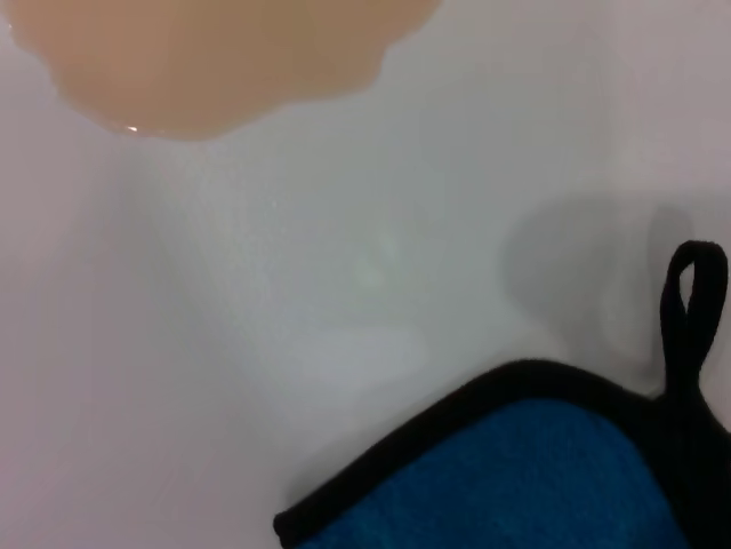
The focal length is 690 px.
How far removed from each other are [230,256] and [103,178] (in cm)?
4.0

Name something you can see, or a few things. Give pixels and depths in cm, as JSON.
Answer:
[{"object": "stain", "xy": [217, 58], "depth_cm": 18.8}]

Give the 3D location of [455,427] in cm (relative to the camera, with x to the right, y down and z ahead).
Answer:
(2.3, 4.2, 19.1)

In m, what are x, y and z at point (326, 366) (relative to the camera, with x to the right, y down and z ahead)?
(-0.013, 0.025, 0.193)

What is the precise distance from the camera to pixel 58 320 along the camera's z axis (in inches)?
7.51

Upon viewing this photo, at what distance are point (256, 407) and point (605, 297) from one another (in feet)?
0.336

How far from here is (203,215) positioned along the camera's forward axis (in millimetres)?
190

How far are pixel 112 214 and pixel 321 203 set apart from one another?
57mm

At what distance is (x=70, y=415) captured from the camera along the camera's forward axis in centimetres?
19.1

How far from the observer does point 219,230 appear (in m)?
0.191

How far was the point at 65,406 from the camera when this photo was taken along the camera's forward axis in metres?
0.191

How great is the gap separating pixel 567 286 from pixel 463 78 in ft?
0.210

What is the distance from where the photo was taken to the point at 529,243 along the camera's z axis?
19.2 centimetres

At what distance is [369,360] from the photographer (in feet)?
0.633

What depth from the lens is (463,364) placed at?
7.60 inches
